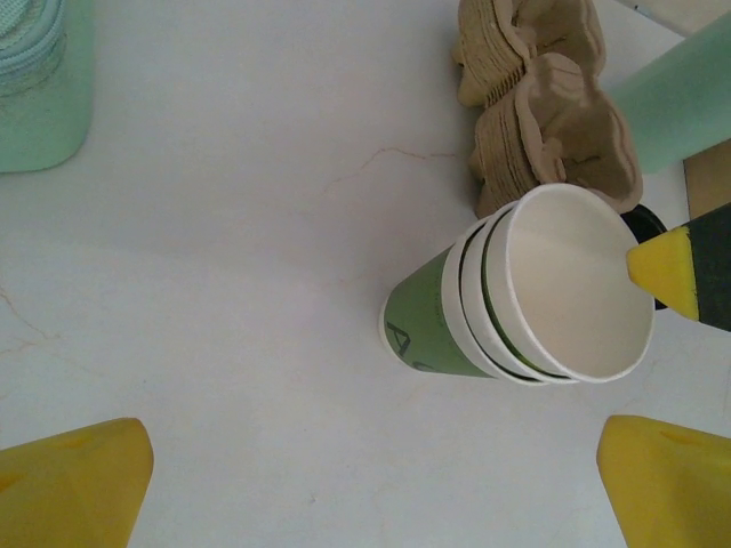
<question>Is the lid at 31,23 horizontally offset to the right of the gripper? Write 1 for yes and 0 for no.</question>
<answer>0</answer>
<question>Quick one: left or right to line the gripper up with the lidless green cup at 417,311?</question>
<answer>right</answer>
